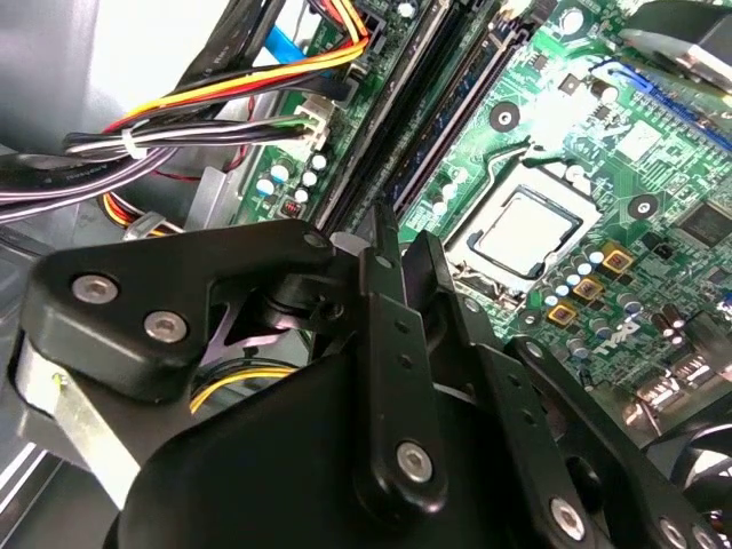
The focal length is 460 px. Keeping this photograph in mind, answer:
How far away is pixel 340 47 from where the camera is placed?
14.5 centimetres

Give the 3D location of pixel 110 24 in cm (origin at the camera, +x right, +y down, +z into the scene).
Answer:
(-10.9, -10.6, 19.3)

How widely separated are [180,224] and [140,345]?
0.608 ft

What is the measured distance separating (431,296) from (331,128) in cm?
9.5

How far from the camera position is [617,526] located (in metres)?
0.084

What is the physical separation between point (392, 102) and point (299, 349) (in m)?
0.160

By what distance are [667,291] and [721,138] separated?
75 millimetres

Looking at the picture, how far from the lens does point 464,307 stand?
0.411 feet

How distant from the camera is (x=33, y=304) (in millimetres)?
68

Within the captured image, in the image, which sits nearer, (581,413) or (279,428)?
(279,428)

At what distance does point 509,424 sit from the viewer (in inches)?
3.19

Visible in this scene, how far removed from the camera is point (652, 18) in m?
0.125

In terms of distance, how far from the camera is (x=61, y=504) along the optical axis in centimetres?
20.4

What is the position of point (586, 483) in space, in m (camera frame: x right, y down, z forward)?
(0.047, 0.045, 0.095)

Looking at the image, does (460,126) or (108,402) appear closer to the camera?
(108,402)

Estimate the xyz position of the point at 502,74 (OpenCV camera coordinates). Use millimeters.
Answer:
(53, -75, 172)

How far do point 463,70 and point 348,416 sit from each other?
14.1 centimetres

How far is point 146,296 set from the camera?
0.076m

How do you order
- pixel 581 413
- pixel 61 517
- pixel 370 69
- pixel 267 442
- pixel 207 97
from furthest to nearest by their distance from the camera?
pixel 61 517
pixel 370 69
pixel 207 97
pixel 581 413
pixel 267 442

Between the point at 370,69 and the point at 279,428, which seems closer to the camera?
the point at 279,428

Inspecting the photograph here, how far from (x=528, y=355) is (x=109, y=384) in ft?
0.317

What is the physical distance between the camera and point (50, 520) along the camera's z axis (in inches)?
7.80

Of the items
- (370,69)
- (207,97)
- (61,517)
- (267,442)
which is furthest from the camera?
(61,517)
